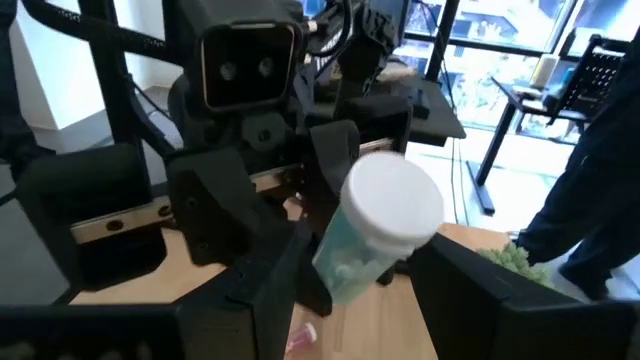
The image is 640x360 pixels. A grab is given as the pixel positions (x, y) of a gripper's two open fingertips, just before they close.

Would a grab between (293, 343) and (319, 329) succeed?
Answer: Yes

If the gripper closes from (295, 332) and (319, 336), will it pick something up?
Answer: Yes

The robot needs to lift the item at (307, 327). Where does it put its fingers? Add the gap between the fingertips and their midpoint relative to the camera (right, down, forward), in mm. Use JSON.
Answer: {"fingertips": [[296, 347], [318, 324]], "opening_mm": 50, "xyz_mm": [-28, 230, 479]}

